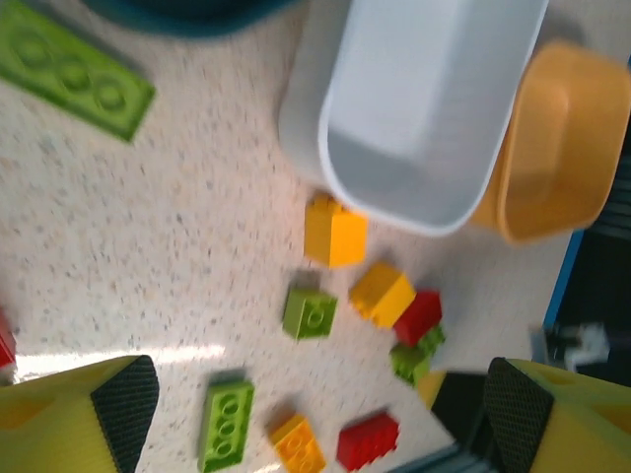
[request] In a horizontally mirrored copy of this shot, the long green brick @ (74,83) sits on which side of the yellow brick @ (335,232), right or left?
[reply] Right
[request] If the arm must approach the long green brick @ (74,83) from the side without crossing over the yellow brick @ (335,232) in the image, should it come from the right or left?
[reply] Left
